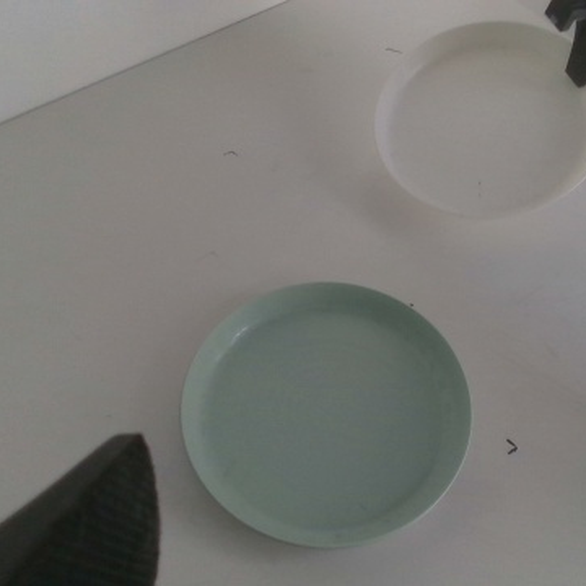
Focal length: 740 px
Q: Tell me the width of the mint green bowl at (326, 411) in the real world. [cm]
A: Somewhere near 19.7 centimetres.
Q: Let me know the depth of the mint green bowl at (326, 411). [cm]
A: That's 51.6 centimetres.
